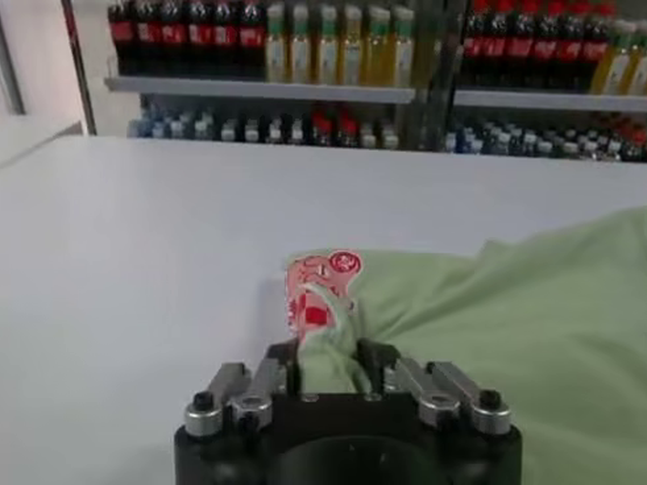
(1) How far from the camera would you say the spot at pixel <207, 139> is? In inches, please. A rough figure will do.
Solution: 52
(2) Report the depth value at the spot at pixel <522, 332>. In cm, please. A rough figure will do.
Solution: 25
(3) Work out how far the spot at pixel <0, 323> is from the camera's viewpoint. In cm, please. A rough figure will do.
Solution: 23
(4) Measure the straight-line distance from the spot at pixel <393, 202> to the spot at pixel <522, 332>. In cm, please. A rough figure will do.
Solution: 18
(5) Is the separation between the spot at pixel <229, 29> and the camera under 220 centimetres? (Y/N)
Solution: Y
